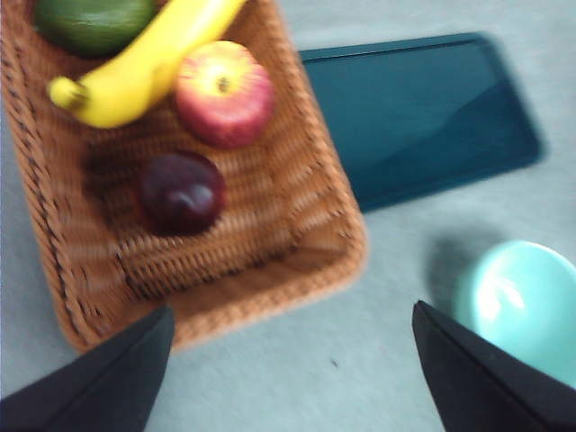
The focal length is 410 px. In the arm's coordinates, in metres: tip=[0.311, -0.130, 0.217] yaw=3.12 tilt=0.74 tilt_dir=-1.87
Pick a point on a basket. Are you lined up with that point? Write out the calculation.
Basket: at (284, 245)
Going straight down, the gripper lands at: (231, 344)
Error right in the picture ≈ 0.037 m
Error up in the picture ≈ 0.075 m
Picture right, in the arm's axes = (cos(yaw), sin(yaw)) = (cos(3.12), sin(3.12)) = (-1.000, 0.022)
Picture up, in the arm's axes = (-sin(yaw), cos(yaw)) = (-0.022, -1.000)
Move = error right × picture right + error up × picture up = 0.037 × (-1.000, 0.022) + 0.075 × (-0.022, -1.000) = (-0.039, -0.074) m
Target = tip + move = (0.311, -0.130) + (-0.039, -0.074) = (0.272, -0.204) m
Length of the move = √((-0.039)² + (-0.074)²) = 0.084 m
Lined up (within 0.02 m)? 0.084 ≥ 0.02, so no
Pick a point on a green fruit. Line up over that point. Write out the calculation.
Green fruit: at (88, 27)
Going straight down, the gripper lands at: (231, 344)
Error right in the picture ≈ -0.114 m
Error up in the picture ≈ 0.203 m
Picture right, in the arm's axes = (cos(yaw), sin(yaw)) = (cos(3.12), sin(3.12)) = (-1.000, 0.022)
Picture up, in the arm's axes = (-sin(yaw), cos(yaw)) = (-0.022, -1.000)
Move = error right × picture right + error up × picture up = -0.114 × (-1.000, 0.022) + 0.203 × (-0.022, -1.000) = (0.110, -0.206) m
Target = tip + move = (0.311, -0.130) + (0.110, -0.206) = (0.421, -0.336) m
Length of the move = √(0.110² + (-0.206)²) = 0.234 m
Lined up before the move (within 0.02 m)? 0.234 ≥ 0.02, so no
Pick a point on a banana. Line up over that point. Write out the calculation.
Banana: at (114, 94)
Going straight down, the gripper lands at: (231, 344)
Error right in the picture ≈ -0.089 m
Error up in the picture ≈ 0.149 m
Picture right, in the arm's axes = (cos(yaw), sin(yaw)) = (cos(3.12), sin(3.12)) = (-1.000, 0.022)
Picture up, in the arm's axes = (-sin(yaw), cos(yaw)) = (-0.022, -1.000)
Move = error right × picture right + error up × picture up = -0.089 × (-1.000, 0.022) + 0.149 × (-0.022, -1.000) = (0.086, -0.151) m
Target = tip + move = (0.311, -0.130) + (0.086, -0.151) = (0.397, -0.281) m
Length of the move = √(0.086² + (-0.151)²) = 0.174 m
Lined up before the move (within 0.02 m)? 0.174 ≥ 0.02, so no
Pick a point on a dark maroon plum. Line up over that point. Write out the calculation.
Dark maroon plum: at (181, 186)
Going straight down, the gripper lands at: (231, 344)
Error right in the picture ≈ -0.043 m
Error up in the picture ≈ 0.088 m
Picture right, in the arm's axes = (cos(yaw), sin(yaw)) = (cos(3.12), sin(3.12)) = (-1.000, 0.022)
Picture up, in the arm's axes = (-sin(yaw), cos(yaw)) = (-0.022, -1.000)
Move = error right × picture right + error up × picture up = -0.043 × (-1.000, 0.022) + 0.088 × (-0.022, -1.000) = (0.041, -0.089) m
Target = tip + move = (0.311, -0.130) + (0.041, -0.089) = (0.352, -0.219) m
Length of the move = √(0.041² + (-0.089)²) = 0.098 m
Lined up before the move (within 0.02 m)? 0.098 ≥ 0.02, so no
